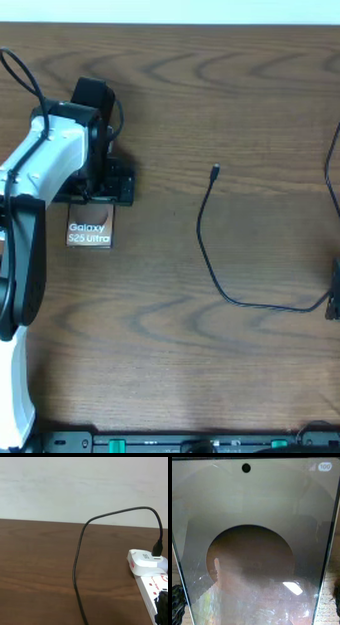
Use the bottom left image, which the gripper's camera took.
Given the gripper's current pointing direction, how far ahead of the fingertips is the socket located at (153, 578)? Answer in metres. 0.204 metres.
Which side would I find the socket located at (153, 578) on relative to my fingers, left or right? Right.
